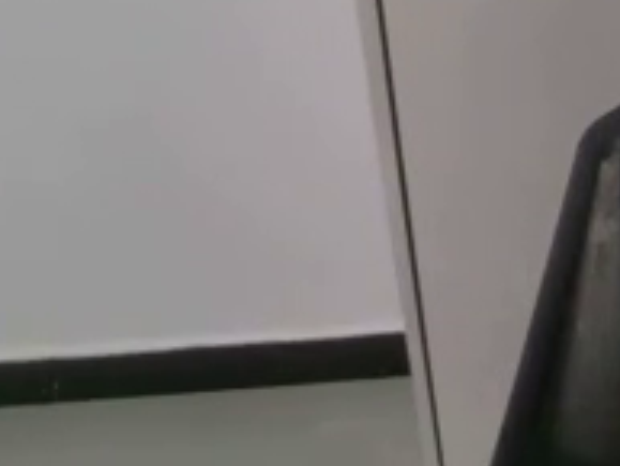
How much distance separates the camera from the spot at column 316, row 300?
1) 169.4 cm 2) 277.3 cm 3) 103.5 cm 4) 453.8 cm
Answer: 3
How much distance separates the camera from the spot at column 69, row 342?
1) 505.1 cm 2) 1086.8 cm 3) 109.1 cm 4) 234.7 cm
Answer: 3
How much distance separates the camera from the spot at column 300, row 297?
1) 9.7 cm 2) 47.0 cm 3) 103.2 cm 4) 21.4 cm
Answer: 3
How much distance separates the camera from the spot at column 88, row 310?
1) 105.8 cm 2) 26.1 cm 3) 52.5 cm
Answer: 1
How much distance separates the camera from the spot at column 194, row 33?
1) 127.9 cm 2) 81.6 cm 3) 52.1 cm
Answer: 2
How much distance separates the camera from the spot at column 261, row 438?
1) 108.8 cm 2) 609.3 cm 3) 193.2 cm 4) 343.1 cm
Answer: 1
